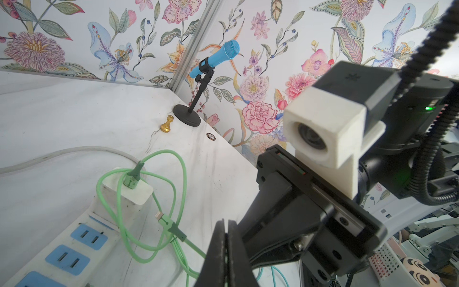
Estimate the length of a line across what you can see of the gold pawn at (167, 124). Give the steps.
True size ≈ 5.1 cm
Edges: (162, 131), (173, 117)
Size in pixels = √((173 - 162)² + (131 - 117)²) = 18 px
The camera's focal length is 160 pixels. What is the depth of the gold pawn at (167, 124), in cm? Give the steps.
Distance from the camera = focal length × true size / size in pixels = 160 × 5.1 / 18 = 45.3 cm
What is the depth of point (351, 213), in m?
0.11
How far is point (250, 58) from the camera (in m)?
0.67
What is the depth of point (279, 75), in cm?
64.7
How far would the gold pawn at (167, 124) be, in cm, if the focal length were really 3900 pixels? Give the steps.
Distance from the camera = focal length × true size / size in pixels = 3900 × 5.1 / 18 = 1105.0 cm
